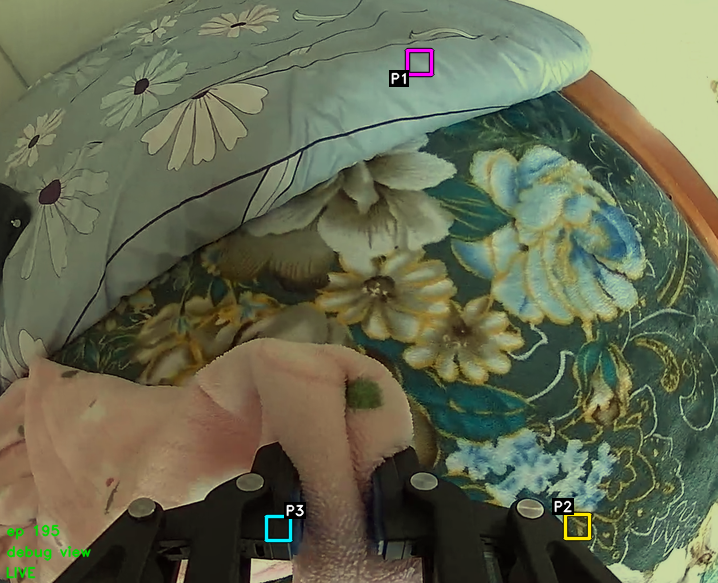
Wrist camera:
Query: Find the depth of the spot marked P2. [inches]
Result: about 6.9 in
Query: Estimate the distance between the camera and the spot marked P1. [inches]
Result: about 10.7 in
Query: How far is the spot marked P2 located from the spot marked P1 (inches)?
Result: about 15.8 in
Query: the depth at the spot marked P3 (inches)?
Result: about 2.5 in
